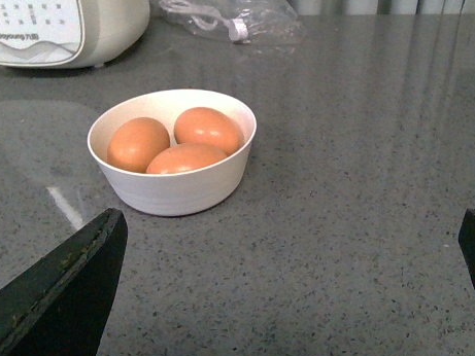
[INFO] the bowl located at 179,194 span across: 10.4 cm
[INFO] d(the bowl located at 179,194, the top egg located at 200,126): 6.5 cm
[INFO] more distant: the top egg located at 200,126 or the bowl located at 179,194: the top egg
